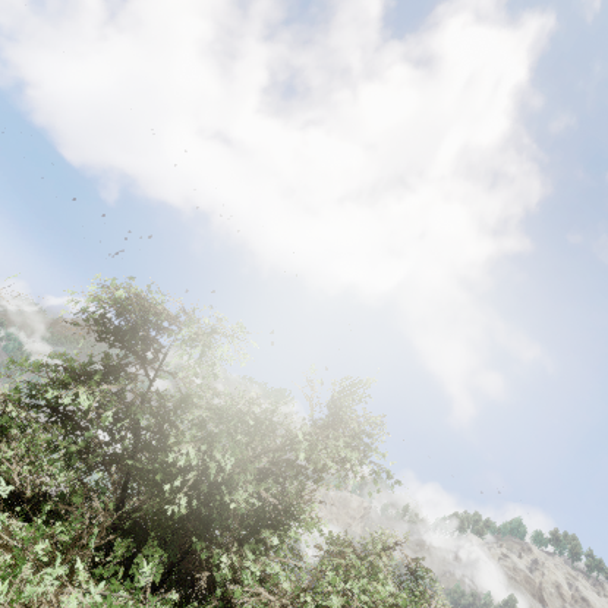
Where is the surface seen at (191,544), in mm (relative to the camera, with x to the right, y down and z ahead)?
(-1052, 2293, 5016)

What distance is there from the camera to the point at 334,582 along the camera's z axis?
424cm

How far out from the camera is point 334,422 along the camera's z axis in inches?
189

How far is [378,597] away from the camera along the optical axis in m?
4.29

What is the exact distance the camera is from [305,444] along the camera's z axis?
4462 millimetres

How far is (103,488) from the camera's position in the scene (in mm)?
4612

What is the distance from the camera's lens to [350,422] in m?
5.39

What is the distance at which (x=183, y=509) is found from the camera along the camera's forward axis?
14.3ft

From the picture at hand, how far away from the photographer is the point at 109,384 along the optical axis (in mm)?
4723

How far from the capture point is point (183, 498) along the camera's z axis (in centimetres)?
418
